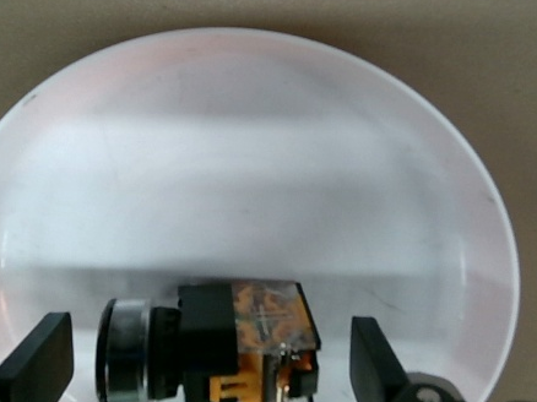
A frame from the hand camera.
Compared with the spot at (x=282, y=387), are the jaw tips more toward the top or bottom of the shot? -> Top.
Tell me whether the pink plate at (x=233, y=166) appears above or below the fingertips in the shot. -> Above.
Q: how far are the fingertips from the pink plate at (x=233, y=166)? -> 5.7 centimeters.
